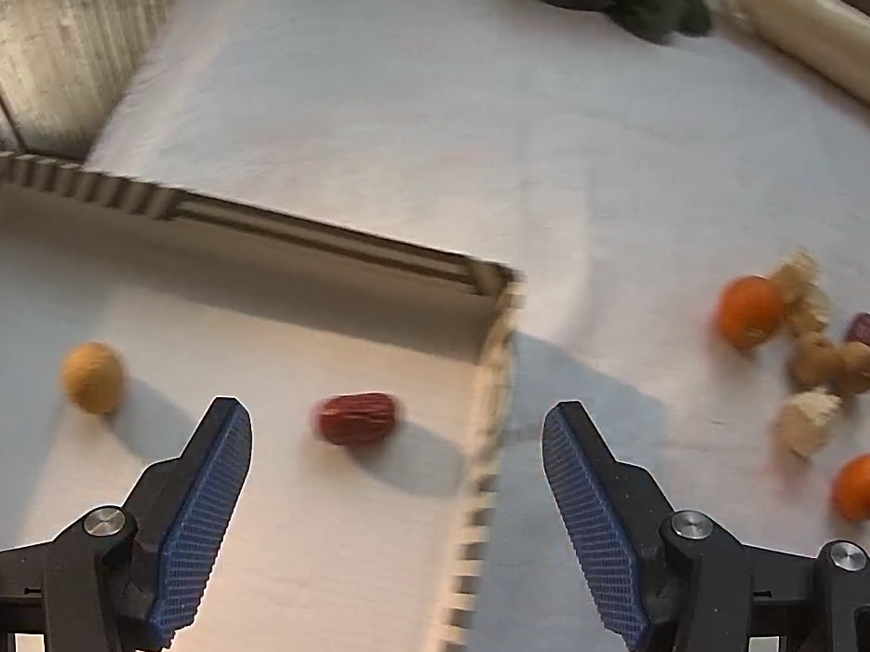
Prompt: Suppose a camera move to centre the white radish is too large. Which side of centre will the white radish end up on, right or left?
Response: Left

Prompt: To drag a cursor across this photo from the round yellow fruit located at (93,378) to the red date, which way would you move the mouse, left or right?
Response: Right

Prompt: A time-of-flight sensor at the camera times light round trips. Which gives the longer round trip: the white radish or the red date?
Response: The white radish

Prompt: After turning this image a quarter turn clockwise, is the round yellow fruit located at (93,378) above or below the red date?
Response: Above

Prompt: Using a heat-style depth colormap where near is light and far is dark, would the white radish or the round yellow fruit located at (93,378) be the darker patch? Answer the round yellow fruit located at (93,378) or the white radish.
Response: The white radish

